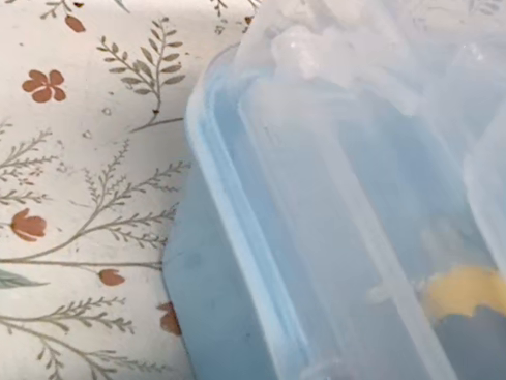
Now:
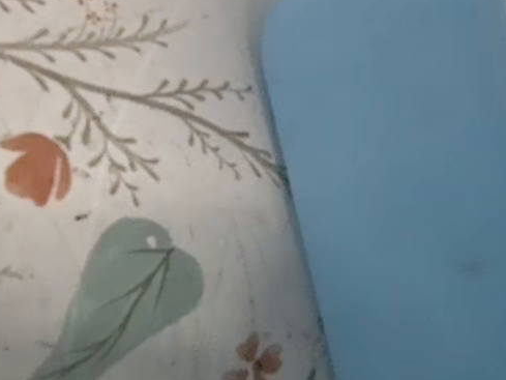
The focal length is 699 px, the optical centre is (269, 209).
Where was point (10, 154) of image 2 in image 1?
[162, 312]
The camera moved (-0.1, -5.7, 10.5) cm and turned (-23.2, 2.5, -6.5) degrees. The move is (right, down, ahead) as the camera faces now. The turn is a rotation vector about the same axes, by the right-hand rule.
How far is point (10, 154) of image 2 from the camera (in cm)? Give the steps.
Match in image 1: (162, 312)
Lens distortion: small, but non-square pixels can throw off triangulation
Depth ≈ 11.4 cm
